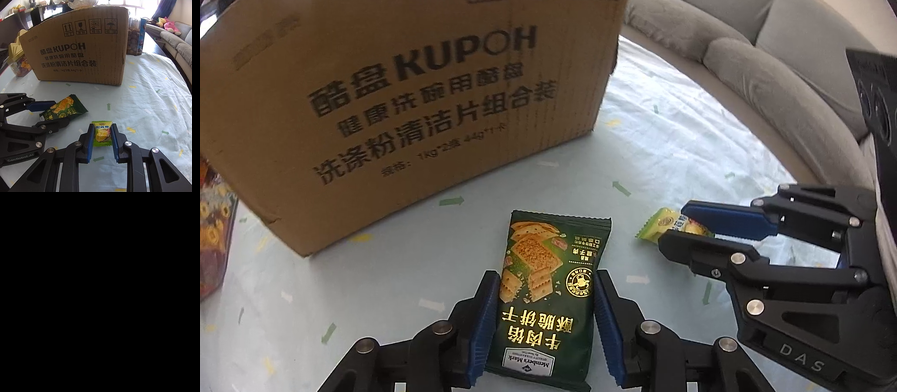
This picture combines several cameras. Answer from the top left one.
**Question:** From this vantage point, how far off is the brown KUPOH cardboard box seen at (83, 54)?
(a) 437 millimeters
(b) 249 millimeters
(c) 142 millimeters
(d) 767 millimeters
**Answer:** (c) 142 millimeters

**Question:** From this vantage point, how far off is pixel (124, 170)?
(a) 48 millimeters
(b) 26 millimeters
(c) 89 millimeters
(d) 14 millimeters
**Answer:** (c) 89 millimeters

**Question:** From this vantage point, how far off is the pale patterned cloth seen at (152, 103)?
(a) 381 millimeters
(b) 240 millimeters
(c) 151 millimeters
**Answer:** (c) 151 millimeters

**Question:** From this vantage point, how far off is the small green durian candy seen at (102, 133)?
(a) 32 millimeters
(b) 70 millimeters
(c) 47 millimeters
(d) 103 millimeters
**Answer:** (d) 103 millimeters

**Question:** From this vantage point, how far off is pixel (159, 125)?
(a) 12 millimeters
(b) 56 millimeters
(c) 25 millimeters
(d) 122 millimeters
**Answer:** (d) 122 millimeters

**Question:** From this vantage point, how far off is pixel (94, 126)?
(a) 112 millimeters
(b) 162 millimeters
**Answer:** (a) 112 millimeters

